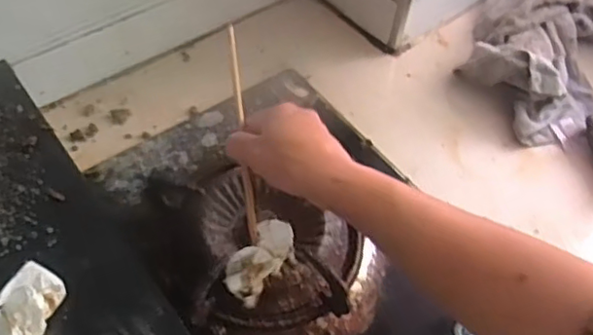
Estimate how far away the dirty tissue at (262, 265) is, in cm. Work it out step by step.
Endpoints: (290, 225), (231, 293)
Actual span: about 6.8 cm
Span in pixels = sqrt((290 - 231)^2 + (293 - 225)^2) = 90 px
Focal length: about 610 px
Depth = focal length * actual span / span in pixels = 610 * 6.8 / 90 = 46.1 cm
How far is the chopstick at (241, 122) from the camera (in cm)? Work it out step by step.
Endpoints: (230, 24), (254, 244)
Actual span: about 17.9 cm
Span in pixels = sqrt((254 - 230)^2 + (244 - 24)^2) = 221 px
Depth = focal length * actual span / span in pixels = 610 * 17.9 / 221 = 49.4 cm
